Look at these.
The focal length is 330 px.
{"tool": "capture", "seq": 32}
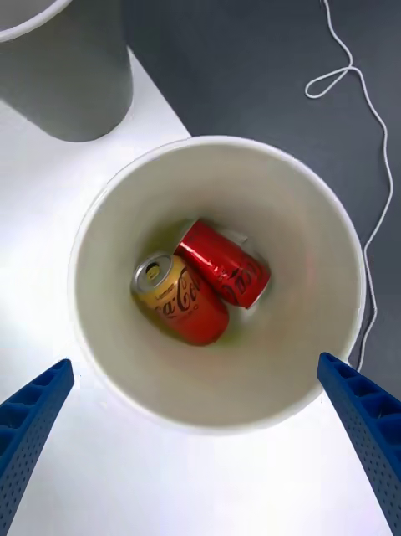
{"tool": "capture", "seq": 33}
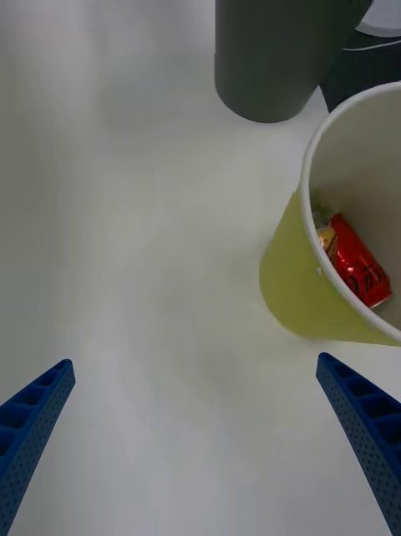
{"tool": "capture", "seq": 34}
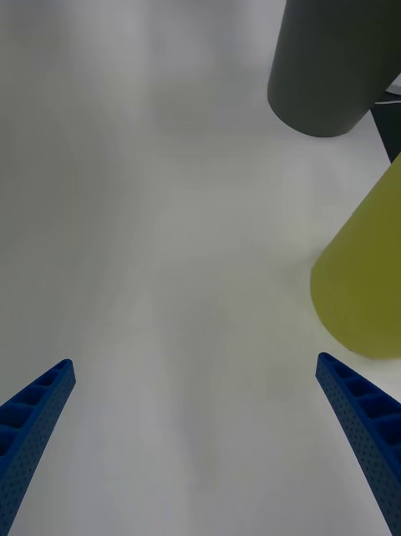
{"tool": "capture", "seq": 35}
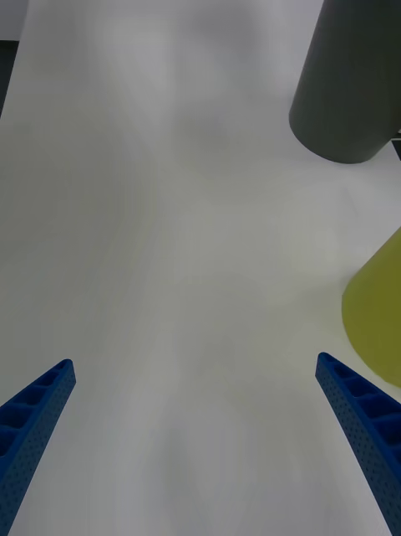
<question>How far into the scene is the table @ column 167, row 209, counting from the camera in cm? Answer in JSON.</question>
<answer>{"value_cm": 41.9}</answer>
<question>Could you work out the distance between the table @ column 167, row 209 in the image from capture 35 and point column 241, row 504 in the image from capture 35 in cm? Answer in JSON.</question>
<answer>{"value_cm": 32.2}</answer>
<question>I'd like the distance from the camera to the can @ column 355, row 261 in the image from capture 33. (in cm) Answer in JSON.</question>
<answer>{"value_cm": 38.4}</answer>
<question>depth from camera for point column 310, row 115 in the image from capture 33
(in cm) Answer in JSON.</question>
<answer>{"value_cm": 51.2}</answer>
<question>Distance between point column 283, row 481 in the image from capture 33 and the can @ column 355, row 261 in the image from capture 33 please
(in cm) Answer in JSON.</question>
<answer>{"value_cm": 26.8}</answer>
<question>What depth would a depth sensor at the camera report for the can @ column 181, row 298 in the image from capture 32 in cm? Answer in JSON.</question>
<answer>{"value_cm": 35.3}</answer>
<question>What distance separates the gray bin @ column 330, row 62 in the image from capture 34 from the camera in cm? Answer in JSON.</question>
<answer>{"value_cm": 39.0}</answer>
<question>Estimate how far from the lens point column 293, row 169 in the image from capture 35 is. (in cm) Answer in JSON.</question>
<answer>{"value_cm": 47.9}</answer>
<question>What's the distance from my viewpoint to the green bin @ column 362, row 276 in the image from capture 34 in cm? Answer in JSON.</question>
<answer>{"value_cm": 29.5}</answer>
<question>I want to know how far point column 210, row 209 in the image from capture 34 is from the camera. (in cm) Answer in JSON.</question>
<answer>{"value_cm": 43.3}</answer>
